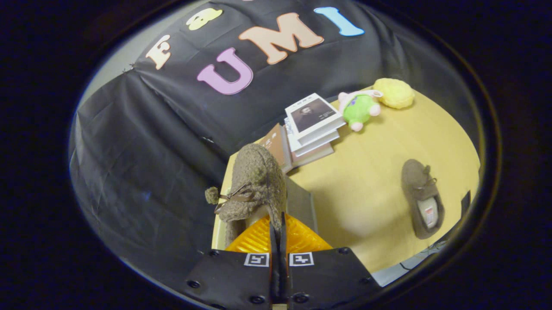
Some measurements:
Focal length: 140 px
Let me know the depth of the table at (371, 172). I'd estimate 346 millimetres.
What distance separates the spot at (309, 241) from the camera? Close to 88 millimetres.
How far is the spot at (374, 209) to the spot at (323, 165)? Looks like 232 millimetres.
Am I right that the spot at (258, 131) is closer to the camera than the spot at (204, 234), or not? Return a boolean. False
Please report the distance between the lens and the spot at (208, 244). 646 millimetres or so.
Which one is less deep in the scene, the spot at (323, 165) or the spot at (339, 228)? The closer one is the spot at (339, 228).
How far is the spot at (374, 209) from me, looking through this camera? Approximately 281 millimetres.
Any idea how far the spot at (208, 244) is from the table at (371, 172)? 947 millimetres or so.
